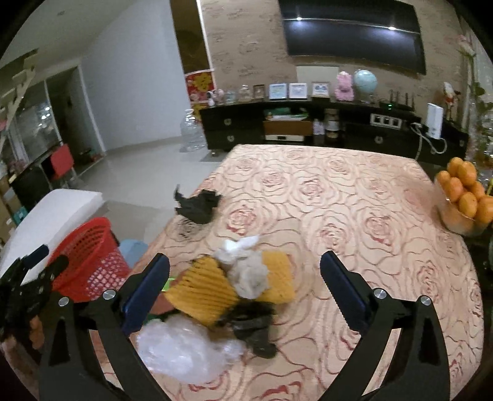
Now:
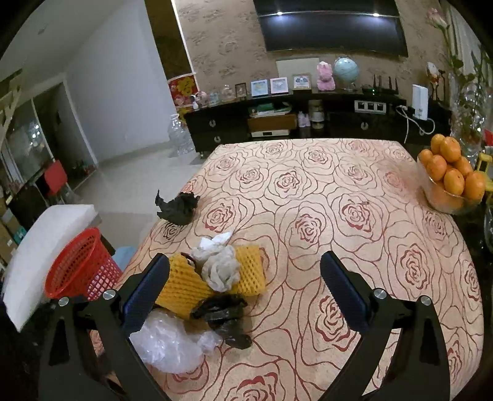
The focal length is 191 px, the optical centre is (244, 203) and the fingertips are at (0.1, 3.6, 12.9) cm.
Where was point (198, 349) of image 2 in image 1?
[221, 358]
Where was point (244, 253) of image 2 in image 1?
[271, 259]
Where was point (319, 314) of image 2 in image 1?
[343, 324]
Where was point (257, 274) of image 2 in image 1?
[284, 282]
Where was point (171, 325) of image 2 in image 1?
[196, 334]
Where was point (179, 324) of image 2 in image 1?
[203, 332]
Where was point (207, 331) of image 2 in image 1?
[232, 340]
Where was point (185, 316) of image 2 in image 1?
[209, 324]
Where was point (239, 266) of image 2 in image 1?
[268, 272]
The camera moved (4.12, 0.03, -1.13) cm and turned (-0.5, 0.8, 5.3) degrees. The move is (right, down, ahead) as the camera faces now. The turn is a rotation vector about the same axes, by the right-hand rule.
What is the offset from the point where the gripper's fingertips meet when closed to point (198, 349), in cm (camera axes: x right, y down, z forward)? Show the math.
Same point in image 1: (221, 358)
Lens distortion: too large to triangulate
Depth ~ 16.5 cm
Right of the camera ~ -5.3 cm
Down from the camera ~ 16.6 cm
From the fingertips = (right, down, depth) - fingertips = (-5.3, 16.6, 16.5) - (0.1, 3.6, 12.9) = (-5.4, 13.0, 3.6) cm
Between the fingers? no
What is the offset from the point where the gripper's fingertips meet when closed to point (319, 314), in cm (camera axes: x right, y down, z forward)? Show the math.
Same point in image 1: (343, 324)
Lens distortion: too large to triangulate
Depth ~ 18.7 cm
Right of the camera ~ 8.9 cm
Down from the camera ~ 13.3 cm
From the fingertips = (right, down, depth) - fingertips = (8.9, 13.3, 18.7) - (0.1, 3.6, 12.9) = (8.8, 9.7, 5.8) cm
Between the fingers? no
